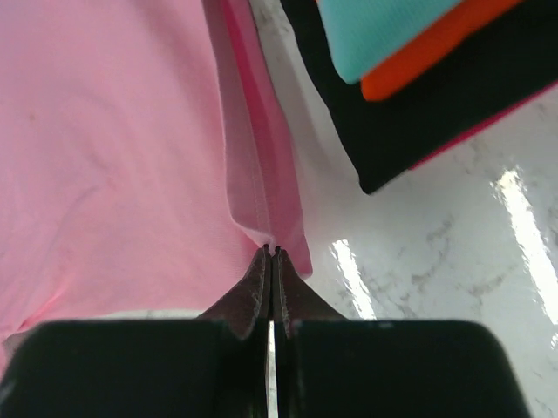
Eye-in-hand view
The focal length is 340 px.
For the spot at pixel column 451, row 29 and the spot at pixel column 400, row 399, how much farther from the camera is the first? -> 71 mm
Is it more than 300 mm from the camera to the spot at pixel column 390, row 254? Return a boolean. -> false
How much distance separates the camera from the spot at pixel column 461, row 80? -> 112 mm
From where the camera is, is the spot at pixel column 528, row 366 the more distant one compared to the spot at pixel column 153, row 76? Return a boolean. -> false
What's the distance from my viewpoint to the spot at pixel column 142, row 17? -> 220 mm
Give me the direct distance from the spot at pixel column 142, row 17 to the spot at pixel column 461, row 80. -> 202 mm
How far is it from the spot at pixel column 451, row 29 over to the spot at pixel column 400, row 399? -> 109 mm
